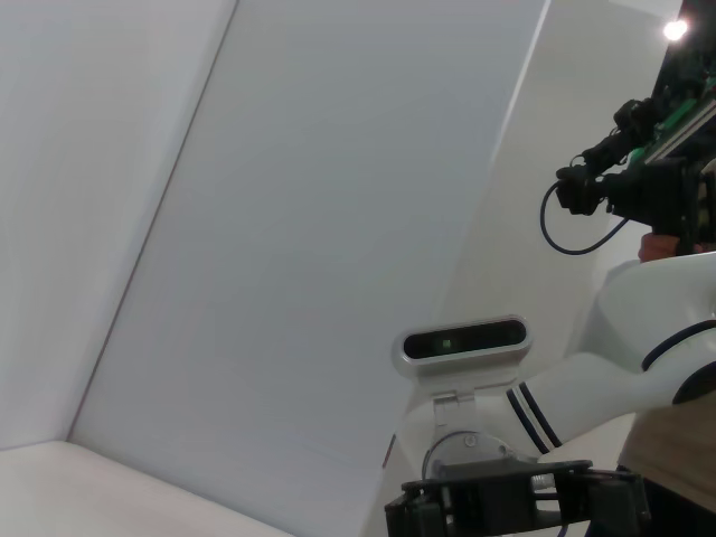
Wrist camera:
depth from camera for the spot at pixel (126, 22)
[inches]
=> 28.7
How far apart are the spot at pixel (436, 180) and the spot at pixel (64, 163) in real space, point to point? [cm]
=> 43.4
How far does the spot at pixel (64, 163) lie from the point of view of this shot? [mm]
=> 697
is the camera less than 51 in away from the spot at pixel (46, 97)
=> Yes
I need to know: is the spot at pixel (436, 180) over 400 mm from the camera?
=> Yes
